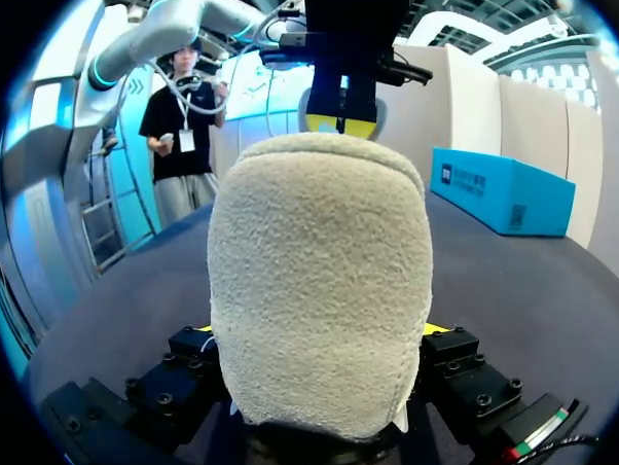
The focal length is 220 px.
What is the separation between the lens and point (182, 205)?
40.67 inches

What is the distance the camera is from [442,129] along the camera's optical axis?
1292 millimetres

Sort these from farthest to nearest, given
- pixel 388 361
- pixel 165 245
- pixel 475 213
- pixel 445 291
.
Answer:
pixel 475 213, pixel 165 245, pixel 445 291, pixel 388 361

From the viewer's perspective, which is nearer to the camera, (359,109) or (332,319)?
(332,319)

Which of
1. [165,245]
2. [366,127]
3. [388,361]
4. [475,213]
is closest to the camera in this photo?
[388,361]

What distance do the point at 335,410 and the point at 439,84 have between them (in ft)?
6.226

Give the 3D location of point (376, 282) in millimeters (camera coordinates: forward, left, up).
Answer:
(49, -16, -12)

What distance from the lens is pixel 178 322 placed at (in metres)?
0.150

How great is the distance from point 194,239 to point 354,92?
30.6 centimetres

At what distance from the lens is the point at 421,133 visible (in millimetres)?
1420

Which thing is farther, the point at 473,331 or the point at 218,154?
the point at 218,154

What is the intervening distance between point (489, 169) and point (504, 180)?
50 millimetres

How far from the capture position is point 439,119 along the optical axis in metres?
1.279

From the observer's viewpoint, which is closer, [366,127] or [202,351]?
[202,351]

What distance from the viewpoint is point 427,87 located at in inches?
48.40

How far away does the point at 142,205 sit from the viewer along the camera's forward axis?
1268 millimetres

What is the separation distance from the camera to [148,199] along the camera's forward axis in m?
1.826

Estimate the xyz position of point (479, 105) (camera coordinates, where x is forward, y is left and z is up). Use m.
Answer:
(1.152, -1.392, 1.092)

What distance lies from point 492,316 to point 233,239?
0.209m

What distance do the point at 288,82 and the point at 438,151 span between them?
1.394 meters

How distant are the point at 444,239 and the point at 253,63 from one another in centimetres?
195.3

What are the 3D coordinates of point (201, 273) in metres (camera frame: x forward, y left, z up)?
(0.224, 0.125, -0.045)

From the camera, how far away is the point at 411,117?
1416 millimetres
